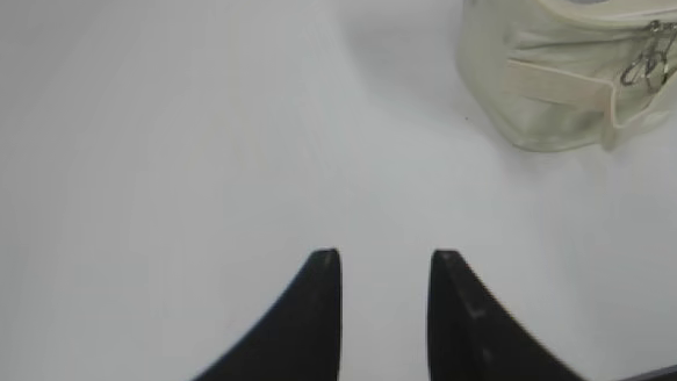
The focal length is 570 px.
Query: Is the gap between the fingertips and the bag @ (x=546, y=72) smaller than 10 cm?
(A) Yes
(B) No
Result: B
